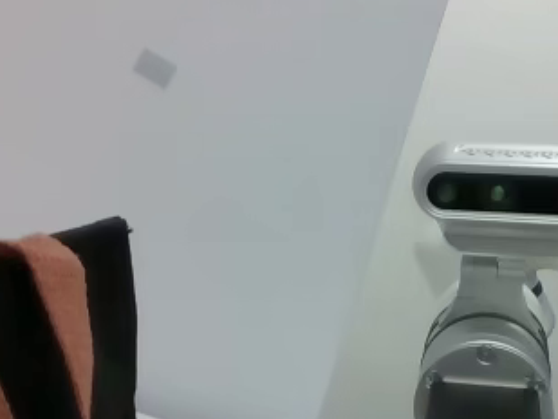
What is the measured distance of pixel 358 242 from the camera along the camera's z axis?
86.4 cm

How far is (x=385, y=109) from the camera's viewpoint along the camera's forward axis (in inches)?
33.69

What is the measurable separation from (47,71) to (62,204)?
0.341 ft

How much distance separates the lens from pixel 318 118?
2.816 feet

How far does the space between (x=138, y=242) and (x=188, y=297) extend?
0.193 ft

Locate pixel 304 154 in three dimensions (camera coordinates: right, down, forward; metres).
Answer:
(0.020, -0.043, 0.861)

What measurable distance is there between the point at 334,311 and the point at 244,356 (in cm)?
8.1

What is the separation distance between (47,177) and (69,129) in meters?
0.04

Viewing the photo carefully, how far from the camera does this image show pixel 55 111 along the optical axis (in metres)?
0.87

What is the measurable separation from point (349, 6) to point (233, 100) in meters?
0.11

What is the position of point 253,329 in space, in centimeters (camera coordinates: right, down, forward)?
(-2.0, 9.6, 87.4)

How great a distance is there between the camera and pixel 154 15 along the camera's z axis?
862 mm

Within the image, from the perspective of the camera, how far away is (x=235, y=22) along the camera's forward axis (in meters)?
0.86

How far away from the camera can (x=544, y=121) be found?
190.0cm

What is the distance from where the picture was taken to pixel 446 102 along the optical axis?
191.3 centimetres

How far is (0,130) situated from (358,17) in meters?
0.29

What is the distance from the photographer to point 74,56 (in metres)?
0.87

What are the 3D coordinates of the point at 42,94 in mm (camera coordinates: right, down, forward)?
(-185, -89, 874)
